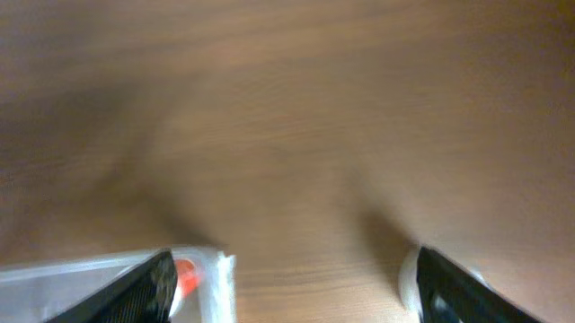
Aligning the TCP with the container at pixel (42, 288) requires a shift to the left.
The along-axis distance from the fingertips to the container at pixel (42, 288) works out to 0.159 m.
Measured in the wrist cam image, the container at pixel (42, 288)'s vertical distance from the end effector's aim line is 0.192 m down.
